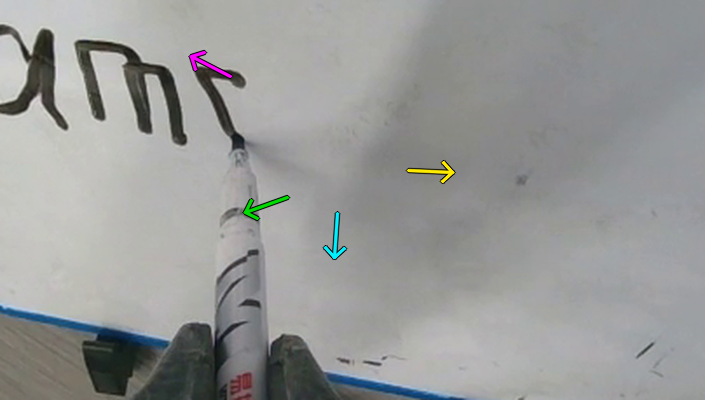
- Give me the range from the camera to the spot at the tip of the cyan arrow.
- about 0.213 m
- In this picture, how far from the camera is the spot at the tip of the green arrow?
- about 0.157 m
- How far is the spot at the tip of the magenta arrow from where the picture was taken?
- about 0.156 m
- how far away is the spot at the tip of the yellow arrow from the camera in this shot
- about 0.173 m
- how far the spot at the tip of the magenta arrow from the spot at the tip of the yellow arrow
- about 0.062 m
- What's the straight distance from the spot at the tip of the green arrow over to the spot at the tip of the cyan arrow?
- about 0.059 m
